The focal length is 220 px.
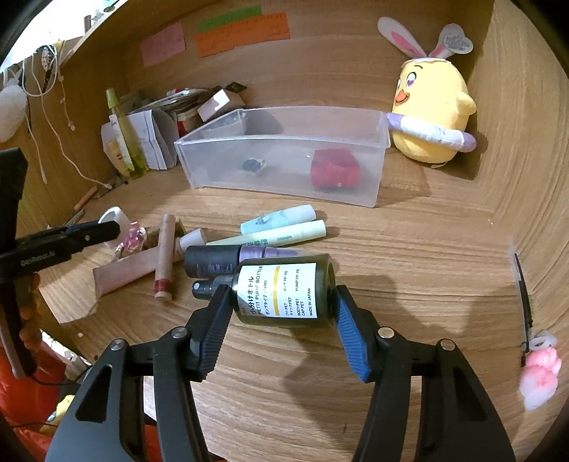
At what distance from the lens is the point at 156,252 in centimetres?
19.2

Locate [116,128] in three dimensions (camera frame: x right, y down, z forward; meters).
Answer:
(-0.336, -0.222, 0.315)

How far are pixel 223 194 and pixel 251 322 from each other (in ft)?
0.67

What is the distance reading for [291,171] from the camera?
0.23 m

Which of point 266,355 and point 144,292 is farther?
point 144,292

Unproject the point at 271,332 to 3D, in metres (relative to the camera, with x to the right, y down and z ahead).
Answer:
(-0.006, 0.065, 0.139)

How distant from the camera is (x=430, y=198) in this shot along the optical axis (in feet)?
0.73

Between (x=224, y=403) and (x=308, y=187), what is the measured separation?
21.5cm

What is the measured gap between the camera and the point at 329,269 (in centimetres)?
11.0

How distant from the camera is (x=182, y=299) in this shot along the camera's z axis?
0.547 feet

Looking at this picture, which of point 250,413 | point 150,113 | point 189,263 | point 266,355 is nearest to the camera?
point 250,413

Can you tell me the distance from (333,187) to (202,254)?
0.480 ft

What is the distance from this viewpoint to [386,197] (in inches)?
9.12

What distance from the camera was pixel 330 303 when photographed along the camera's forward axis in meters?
0.10

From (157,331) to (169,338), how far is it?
0.10 meters

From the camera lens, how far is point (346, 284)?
0.521ft

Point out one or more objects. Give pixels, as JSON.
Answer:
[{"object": "clear plastic bin", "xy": [285, 156]}]

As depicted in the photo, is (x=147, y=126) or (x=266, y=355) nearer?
(x=266, y=355)
